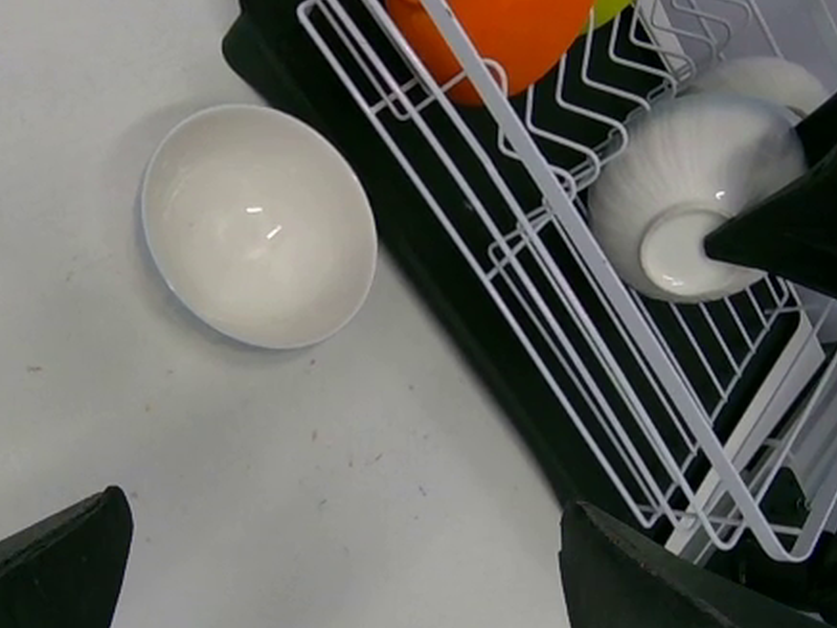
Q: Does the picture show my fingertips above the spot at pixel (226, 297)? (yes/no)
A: No.
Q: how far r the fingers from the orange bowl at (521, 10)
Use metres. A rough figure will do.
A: Approximately 0.29 metres.
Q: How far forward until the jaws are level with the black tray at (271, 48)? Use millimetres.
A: Approximately 310 millimetres.
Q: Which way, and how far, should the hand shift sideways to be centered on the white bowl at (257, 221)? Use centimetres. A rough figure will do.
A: Left by 6 centimetres.
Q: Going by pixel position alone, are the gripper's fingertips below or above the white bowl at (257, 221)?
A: Below.
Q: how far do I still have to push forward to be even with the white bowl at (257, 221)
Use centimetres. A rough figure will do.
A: Approximately 25 centimetres.
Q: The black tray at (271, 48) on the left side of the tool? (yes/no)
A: Yes.
